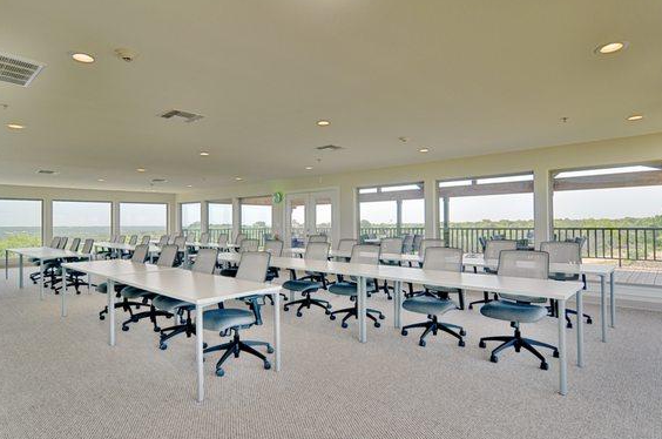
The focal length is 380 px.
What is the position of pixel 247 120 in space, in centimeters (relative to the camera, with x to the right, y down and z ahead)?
(-96, -113, 437)

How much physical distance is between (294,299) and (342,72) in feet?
11.9

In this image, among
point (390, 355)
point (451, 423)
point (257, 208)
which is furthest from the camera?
point (257, 208)

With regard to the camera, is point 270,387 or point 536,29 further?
point 270,387

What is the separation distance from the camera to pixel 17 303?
573 centimetres

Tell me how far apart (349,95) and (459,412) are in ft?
8.94

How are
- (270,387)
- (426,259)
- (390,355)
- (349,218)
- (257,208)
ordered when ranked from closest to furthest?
1. (270,387)
2. (390,355)
3. (426,259)
4. (349,218)
5. (257,208)

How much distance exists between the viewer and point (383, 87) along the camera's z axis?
11.1 ft

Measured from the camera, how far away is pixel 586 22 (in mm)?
2299

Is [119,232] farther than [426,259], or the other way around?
[119,232]

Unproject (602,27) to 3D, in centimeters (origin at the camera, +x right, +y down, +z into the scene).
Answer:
(166, -117, 236)

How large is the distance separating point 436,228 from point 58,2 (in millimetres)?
6728

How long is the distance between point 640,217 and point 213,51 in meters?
6.68

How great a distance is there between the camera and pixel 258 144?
571 centimetres

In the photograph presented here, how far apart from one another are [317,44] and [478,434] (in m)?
2.60

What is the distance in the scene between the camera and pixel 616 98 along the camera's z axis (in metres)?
3.71

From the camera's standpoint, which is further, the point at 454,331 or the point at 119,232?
the point at 119,232

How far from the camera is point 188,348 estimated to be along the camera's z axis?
366 cm

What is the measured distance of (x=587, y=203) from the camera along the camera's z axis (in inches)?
247

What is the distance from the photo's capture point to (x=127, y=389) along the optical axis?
9.13 ft

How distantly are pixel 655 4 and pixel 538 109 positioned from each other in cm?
201

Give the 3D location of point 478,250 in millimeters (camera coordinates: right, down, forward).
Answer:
(2984, 631, 7809)

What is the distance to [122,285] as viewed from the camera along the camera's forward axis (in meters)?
4.49
